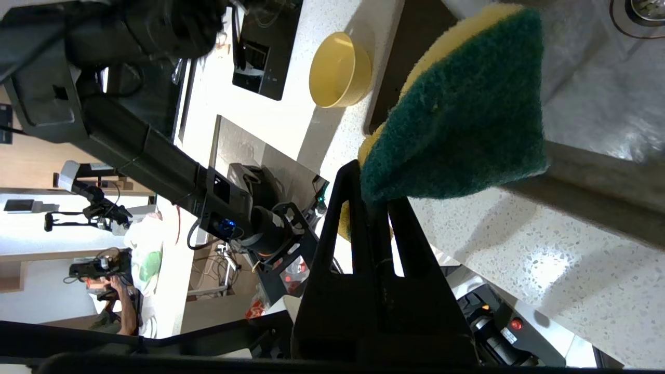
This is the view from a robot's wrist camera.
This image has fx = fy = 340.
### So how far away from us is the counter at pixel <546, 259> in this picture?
It's roughly 32.4cm from the lens.

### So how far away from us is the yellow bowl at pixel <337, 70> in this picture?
It's roughly 61.9cm from the lens.

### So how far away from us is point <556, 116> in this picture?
It's roughly 49.8cm from the lens.

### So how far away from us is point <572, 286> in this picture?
It's roughly 30.6cm from the lens.

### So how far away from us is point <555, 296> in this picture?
It's roughly 31.7cm from the lens.

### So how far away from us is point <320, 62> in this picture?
It's roughly 61.5cm from the lens.

